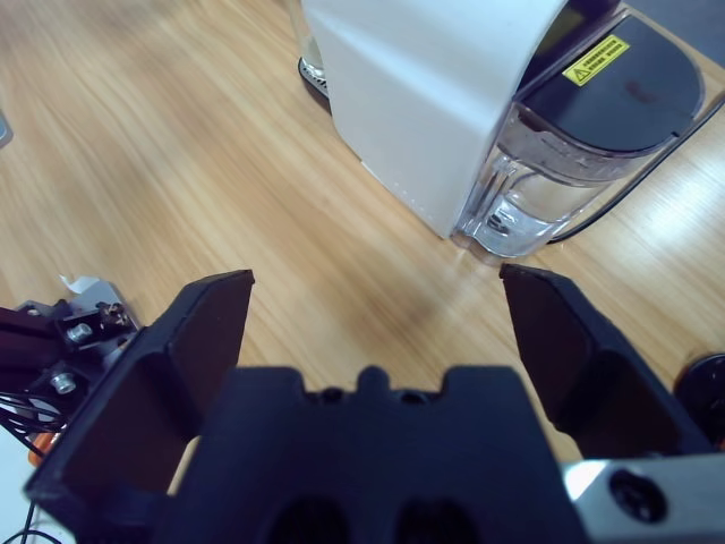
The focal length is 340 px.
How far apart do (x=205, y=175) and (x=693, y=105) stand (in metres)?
0.395

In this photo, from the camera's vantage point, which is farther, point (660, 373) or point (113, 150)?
point (113, 150)

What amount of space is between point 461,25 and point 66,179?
43.0 cm

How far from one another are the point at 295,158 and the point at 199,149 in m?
0.107

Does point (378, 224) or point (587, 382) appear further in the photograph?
point (378, 224)

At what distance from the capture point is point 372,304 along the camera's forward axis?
0.314m

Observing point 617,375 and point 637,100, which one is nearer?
point 617,375

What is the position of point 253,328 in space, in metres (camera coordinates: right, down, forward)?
(-0.110, 0.037, 0.311)

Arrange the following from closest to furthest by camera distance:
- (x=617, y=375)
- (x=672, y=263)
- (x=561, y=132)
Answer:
(x=617, y=375), (x=561, y=132), (x=672, y=263)

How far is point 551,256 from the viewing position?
0.322 meters

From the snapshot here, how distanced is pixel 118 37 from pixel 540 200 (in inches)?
21.89

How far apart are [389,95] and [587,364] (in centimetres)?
22.9

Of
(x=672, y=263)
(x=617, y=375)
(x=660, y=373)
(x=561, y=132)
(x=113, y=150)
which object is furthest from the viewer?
(x=113, y=150)

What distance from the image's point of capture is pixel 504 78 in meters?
0.167

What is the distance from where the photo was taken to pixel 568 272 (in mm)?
317

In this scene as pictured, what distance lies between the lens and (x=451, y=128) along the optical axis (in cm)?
21.2

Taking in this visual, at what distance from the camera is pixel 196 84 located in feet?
1.299

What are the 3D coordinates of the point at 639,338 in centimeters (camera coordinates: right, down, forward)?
(23.8, 4.4, 29.7)

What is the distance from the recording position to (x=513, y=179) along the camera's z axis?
0.697 feet

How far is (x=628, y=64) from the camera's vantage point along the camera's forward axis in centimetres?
17.4

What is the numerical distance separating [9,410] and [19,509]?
10.4 cm

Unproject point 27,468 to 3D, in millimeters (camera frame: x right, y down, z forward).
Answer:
(-301, 157, 279)

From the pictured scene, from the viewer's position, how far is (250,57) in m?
0.405
